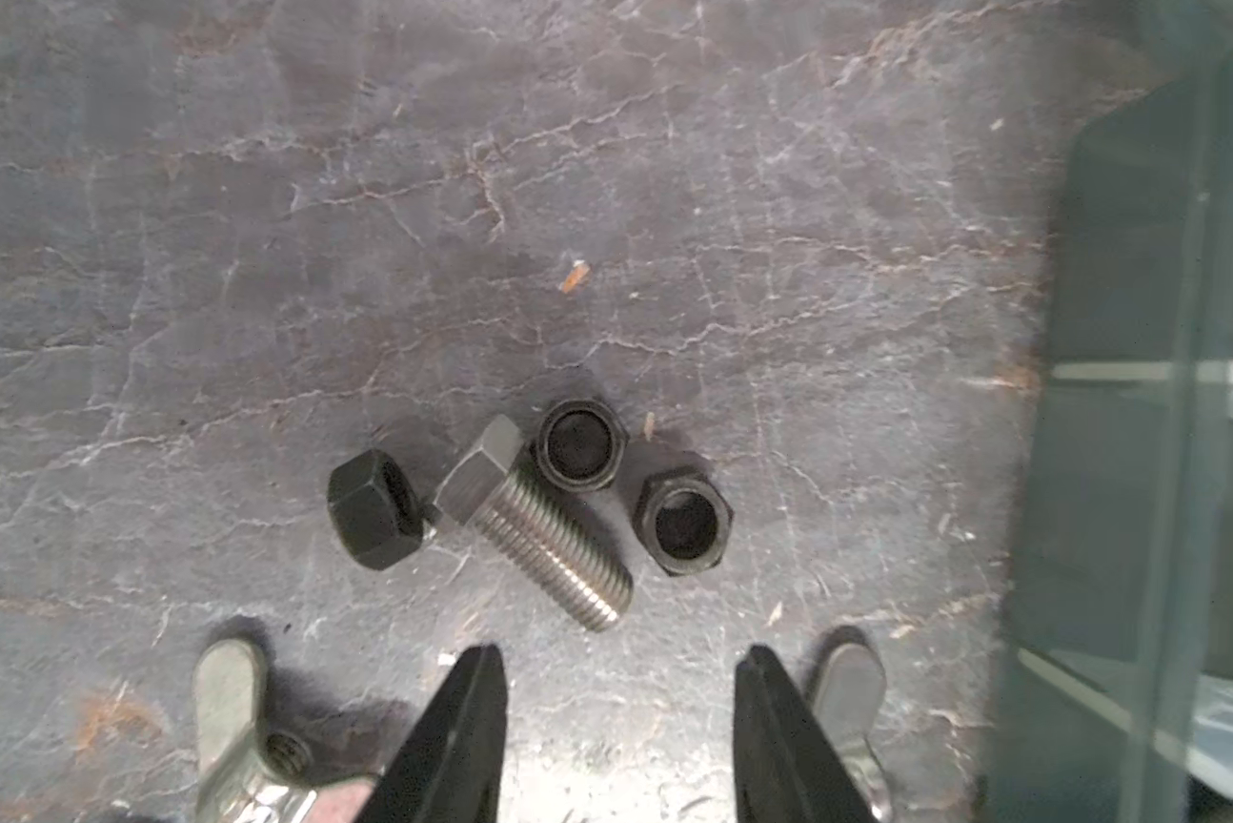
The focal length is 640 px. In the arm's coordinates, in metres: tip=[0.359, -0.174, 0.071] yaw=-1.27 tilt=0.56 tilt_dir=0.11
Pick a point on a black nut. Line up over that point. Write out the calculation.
Black nut: pixel (374, 505)
Spot straight below the gripper: (580, 591)
Offset right in the image ≈ -0.043 m
Offset up in the image ≈ 0.019 m
Image right, in the arm's axes = (cos(yaw), sin(yaw)) = (cos(-1.27), sin(-1.27)) = (0.296, -0.955)
Image up, in the arm's axes = (-sin(yaw), cos(yaw)) = (0.955, 0.296)
Move = offset right × image right + offset up × image up = -0.043 × (0.296, -0.955) + 0.019 × (0.955, 0.296) = (0.005, 0.047) m
Goal = tip + move = (0.359, -0.174) + (0.005, 0.047) = (0.364, -0.127) m
Distance to move = √(0.005² + 0.047²) = 0.047 m
Lined up to begin with (within 0.02 m)? 0.047 ≥ 0.02, so no
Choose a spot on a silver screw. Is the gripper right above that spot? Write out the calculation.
Silver screw: pixel (489, 494)
Spot straight below the gripper: (580, 591)
Offset right in the image ≈ -0.020 m
Offset up in the image ≈ 0.021 m
Image right, in the arm's axes = (cos(yaw), sin(yaw)) = (cos(-1.27), sin(-1.27)) = (0.296, -0.955)
Image up, in the arm's axes = (-sin(yaw), cos(yaw)) = (0.955, 0.296)
Move = offset right × image right + offset up × image up = -0.020 × (0.296, -0.955) + 0.021 × (0.955, 0.296) = (0.014, 0.025) m
Goal = tip + move = (0.359, -0.174) + (0.014, 0.025) = (0.373, -0.149) m
Distance to move = √(0.014² + 0.025²) = 0.029 m
Lined up (within 0.02 m)? 0.029 ≥ 0.02, so no
